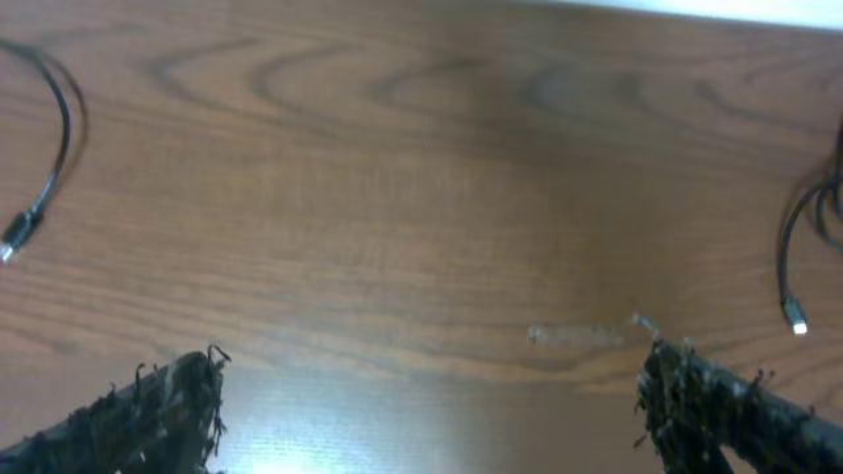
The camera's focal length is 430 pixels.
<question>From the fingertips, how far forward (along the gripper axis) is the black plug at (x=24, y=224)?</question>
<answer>9.7 inches</answer>
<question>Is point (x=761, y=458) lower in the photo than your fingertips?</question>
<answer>yes</answer>
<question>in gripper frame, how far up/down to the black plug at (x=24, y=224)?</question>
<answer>down: 2.6 inches</answer>
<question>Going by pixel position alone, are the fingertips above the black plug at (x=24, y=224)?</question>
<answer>no</answer>
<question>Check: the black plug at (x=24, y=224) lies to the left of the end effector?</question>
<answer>yes</answer>
